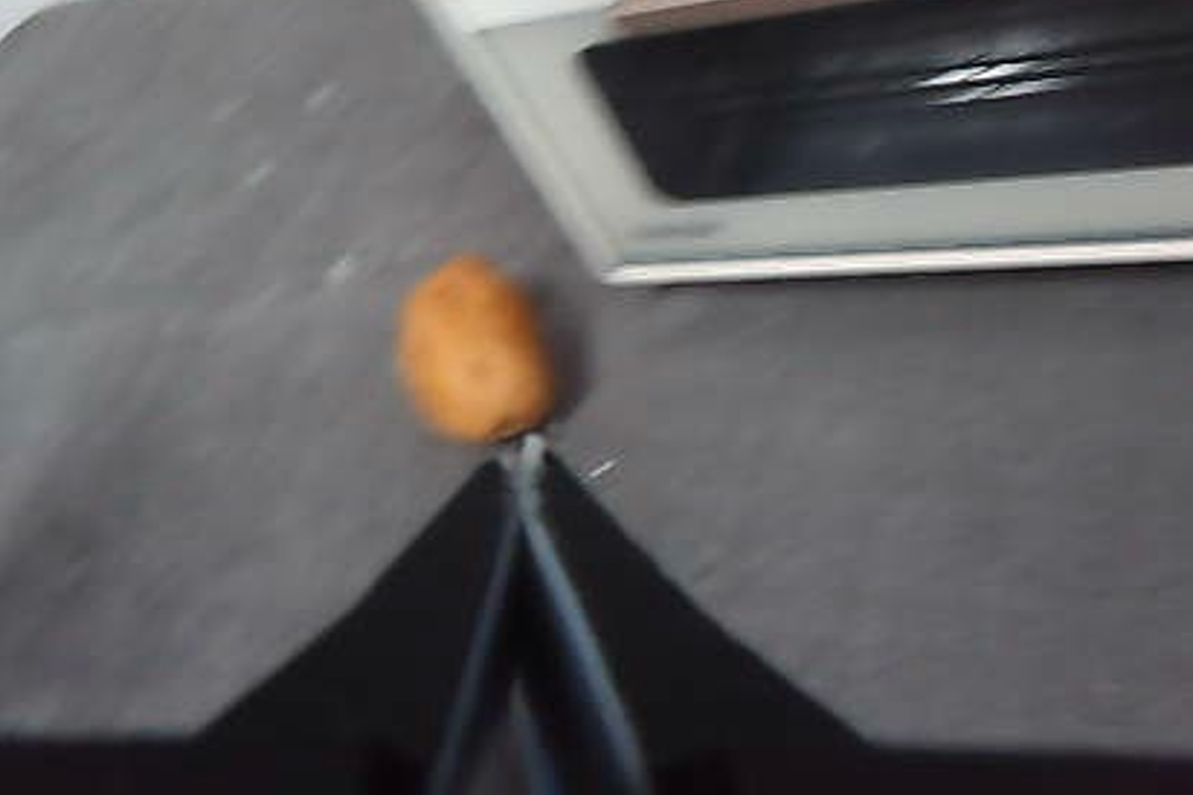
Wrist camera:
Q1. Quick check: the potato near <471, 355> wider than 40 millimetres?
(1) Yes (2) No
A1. 1

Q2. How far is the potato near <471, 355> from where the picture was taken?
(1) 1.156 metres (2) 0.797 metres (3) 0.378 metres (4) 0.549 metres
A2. 4

